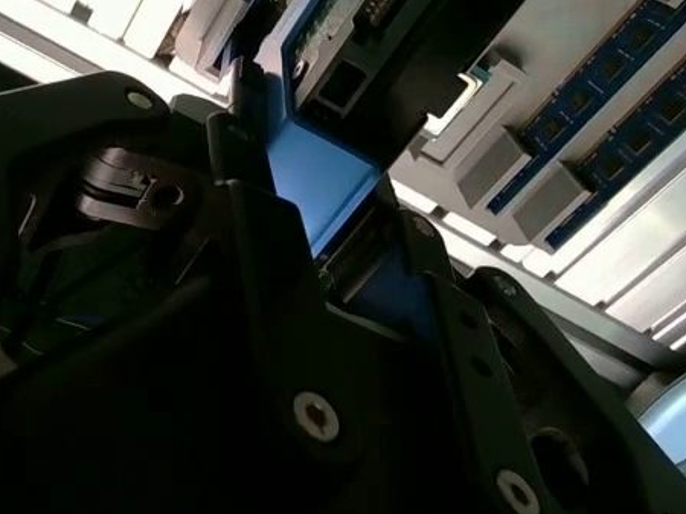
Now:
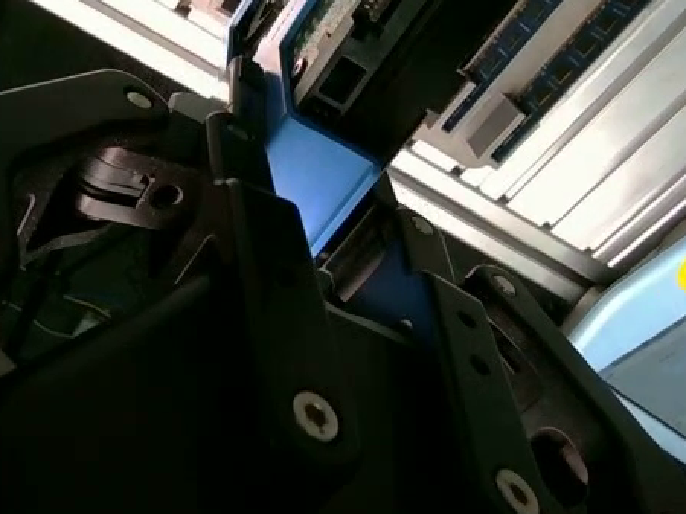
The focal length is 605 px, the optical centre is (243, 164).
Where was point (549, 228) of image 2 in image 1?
[603, 307]
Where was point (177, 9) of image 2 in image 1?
[156, 59]
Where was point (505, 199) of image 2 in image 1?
[552, 275]
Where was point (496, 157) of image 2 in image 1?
[551, 241]
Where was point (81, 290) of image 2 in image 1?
[72, 313]
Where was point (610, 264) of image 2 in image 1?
[673, 347]
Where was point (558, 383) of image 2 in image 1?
on the gripper
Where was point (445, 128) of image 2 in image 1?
[490, 206]
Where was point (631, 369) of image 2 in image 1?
out of view
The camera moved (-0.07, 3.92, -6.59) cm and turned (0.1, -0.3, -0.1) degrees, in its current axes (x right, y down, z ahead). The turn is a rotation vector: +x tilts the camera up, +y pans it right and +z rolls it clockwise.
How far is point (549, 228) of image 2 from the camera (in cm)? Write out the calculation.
In image 1: (603, 307)
Lens distortion: small
Corrected for the turn = (603, 307) rotated by (-0.1, 0.3, 0.1) degrees = (607, 309)
Shift in y = 309 - 228 = 81 px
Pixels from centre = 309 - 164 = 145 px
Depth = (focal length * move down - pixels from centre * move ahead) / shift = (605 * 3.92 - 145 * (-6.59)) / 81 = (2371.6 - (-955.55)) / 81 = 3327.15 / 81 = 41.1 cm
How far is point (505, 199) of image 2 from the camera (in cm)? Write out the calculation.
In image 1: (552, 275)
Lens distortion: small
Corrected for the turn = (552, 275) rotated by (-0.1, 0.3, 0.1) degrees = (556, 277)
Shift in y = 277 - 199 = 78 px
Pixels from centre = 277 - 164 = 113 px
Depth = (focal length * move down - pixels from centre * move ahead) / shift = (605 * 3.92 - 113 * (-6.59)) / 78 = (2371.6 - (-744.67)) / 78 = 3116.27 / 78 = 40.0 cm
